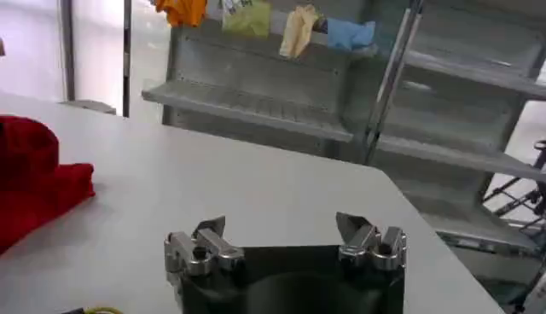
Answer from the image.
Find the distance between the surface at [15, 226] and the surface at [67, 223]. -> approx. 4.2 centimeters
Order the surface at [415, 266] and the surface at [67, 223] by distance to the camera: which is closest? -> the surface at [67, 223]
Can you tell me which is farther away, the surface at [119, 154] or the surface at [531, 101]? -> the surface at [531, 101]
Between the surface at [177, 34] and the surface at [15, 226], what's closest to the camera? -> the surface at [15, 226]
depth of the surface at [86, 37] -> approx. 163.8 centimeters
